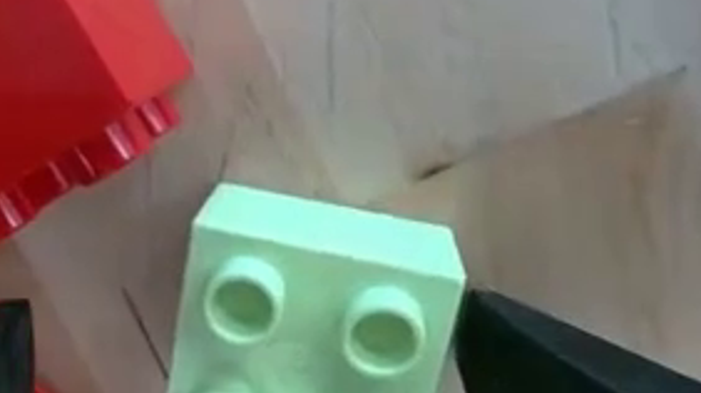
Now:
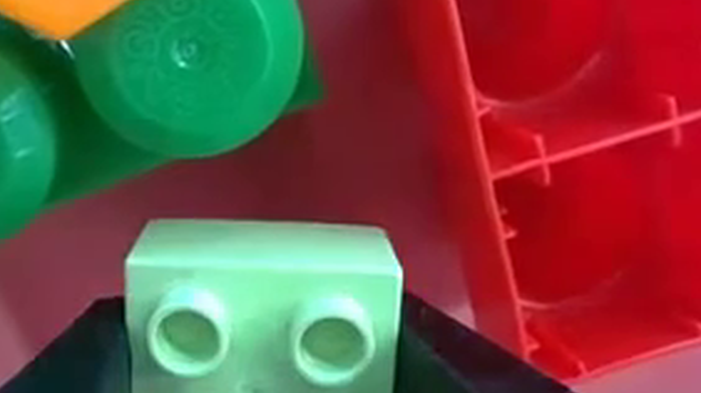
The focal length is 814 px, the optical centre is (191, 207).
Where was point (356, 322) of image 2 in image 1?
moved
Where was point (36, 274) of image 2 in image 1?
out of view
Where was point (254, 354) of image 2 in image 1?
moved
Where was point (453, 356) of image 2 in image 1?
on the gripper
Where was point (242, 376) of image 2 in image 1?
moved
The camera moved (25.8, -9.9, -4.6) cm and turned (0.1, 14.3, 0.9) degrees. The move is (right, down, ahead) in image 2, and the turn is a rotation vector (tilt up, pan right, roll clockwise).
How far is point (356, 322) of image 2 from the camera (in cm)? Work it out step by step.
In image 1: it moved, so can't triangulate
Depth by eye ≈ 9.0 cm
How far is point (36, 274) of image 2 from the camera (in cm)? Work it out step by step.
In image 1: out of view, so can't triangulate
Depth by eye ≈ 14.2 cm
